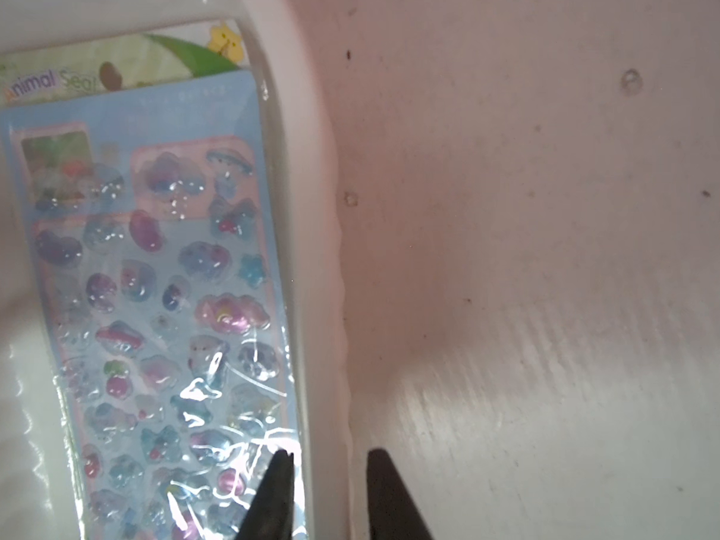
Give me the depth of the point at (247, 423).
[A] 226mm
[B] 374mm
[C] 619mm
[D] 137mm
[D]
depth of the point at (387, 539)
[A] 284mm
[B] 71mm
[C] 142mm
[B]
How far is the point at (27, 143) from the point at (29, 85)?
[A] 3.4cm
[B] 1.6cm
[B]
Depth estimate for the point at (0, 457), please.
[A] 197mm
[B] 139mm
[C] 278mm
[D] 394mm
[B]
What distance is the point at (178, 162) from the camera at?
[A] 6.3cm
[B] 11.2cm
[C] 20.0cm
[B]
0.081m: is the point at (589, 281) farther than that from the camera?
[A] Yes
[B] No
[A]
